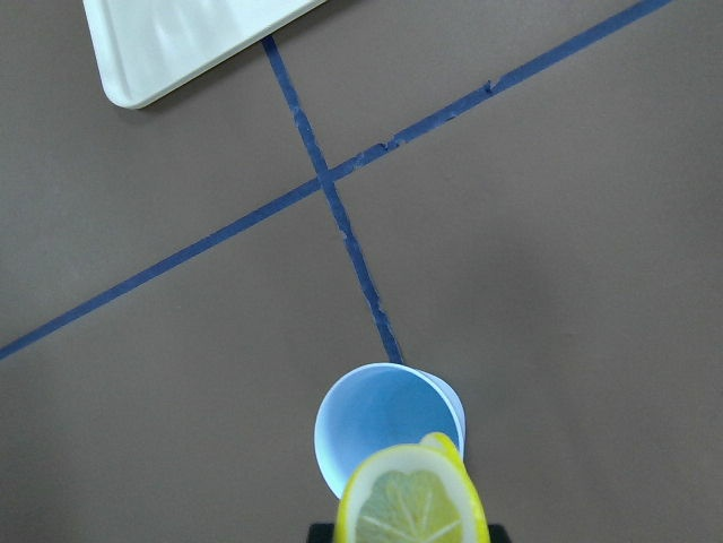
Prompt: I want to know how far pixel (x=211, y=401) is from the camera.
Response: About 39.0 cm

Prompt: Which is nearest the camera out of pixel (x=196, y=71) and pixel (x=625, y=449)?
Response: Pixel (x=625, y=449)

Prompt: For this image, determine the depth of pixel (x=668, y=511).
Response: About 28.9 cm

